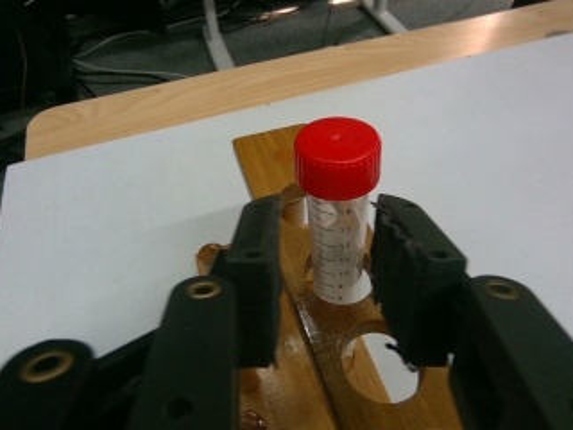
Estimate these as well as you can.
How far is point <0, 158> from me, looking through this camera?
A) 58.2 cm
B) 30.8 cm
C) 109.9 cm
C) 109.9 cm
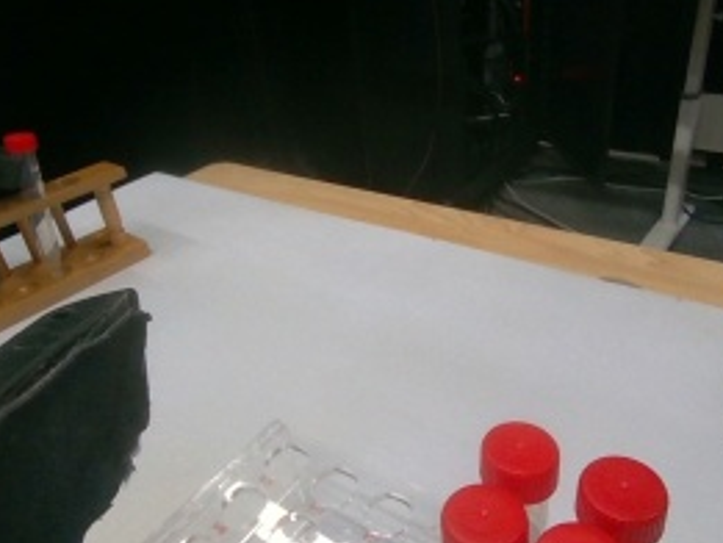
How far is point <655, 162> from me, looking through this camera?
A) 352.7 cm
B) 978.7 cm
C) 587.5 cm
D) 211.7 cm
D) 211.7 cm
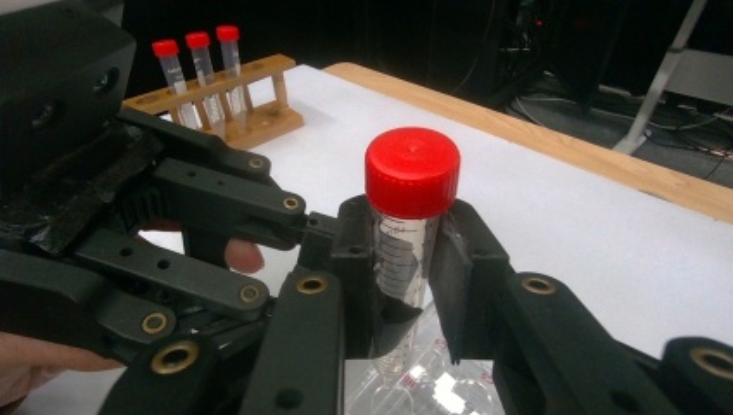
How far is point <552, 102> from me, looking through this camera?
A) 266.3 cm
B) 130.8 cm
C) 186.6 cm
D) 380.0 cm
C) 186.6 cm
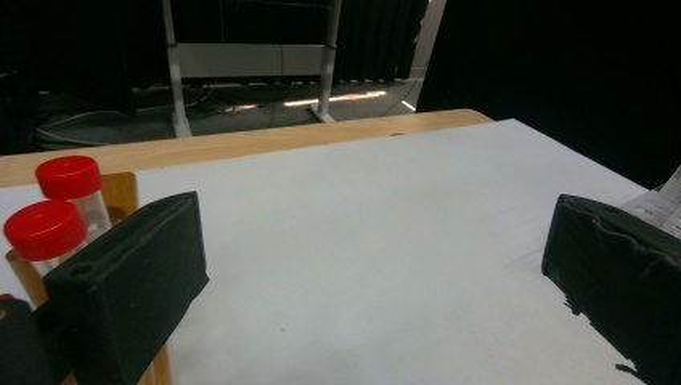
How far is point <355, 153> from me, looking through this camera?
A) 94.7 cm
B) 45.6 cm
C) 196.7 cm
B) 45.6 cm
